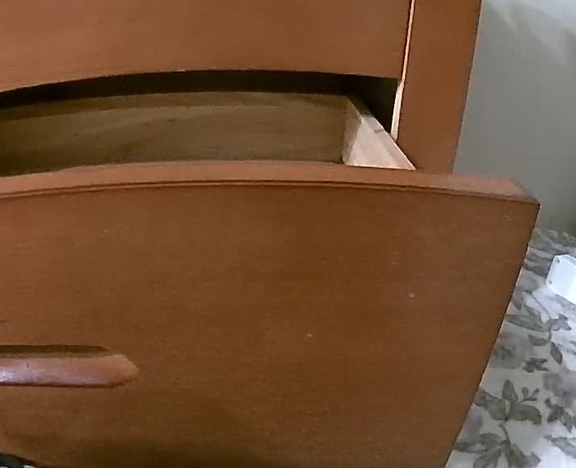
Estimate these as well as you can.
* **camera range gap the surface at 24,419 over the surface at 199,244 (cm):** 3.2
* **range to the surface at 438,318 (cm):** 17.2
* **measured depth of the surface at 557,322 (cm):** 52.7
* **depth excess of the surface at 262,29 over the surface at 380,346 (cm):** 13.4
